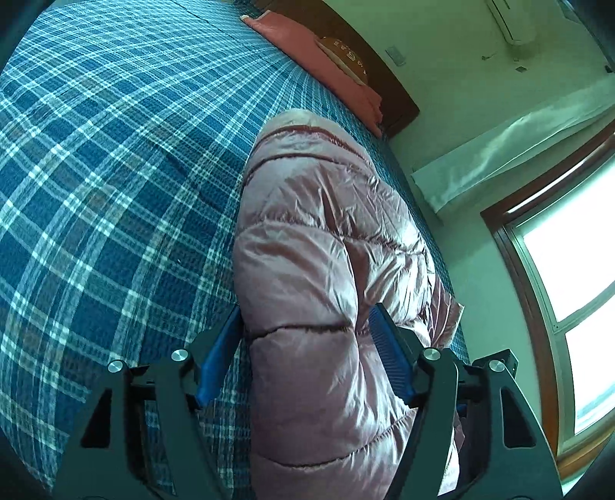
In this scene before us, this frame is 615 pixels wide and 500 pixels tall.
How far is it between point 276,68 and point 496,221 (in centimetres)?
104.7

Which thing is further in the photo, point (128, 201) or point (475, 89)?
point (475, 89)

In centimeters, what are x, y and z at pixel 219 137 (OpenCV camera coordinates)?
(-8.9, -11.4, 20.6)

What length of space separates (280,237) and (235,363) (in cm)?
8.1

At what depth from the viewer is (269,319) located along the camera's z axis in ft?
0.328

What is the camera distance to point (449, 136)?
1.240 metres

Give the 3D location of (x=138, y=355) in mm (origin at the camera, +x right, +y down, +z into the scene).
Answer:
(-84, 52, 86)

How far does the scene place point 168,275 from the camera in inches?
4.70

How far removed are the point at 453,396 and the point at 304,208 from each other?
0.344 ft

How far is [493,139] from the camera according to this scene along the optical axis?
0.640 m

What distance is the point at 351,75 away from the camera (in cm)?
97.7

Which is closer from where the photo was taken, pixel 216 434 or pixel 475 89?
pixel 216 434

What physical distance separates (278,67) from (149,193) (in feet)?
2.134

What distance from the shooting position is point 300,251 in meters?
0.109

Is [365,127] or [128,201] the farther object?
[365,127]

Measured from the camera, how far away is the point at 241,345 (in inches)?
5.29

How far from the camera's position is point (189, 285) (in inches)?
5.01

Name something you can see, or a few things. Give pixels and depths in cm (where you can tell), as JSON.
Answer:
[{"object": "overexposed window", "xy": [569, 265]}, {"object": "shiny pink quilted puffer jacket", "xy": [308, 246], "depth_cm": 11.0}]
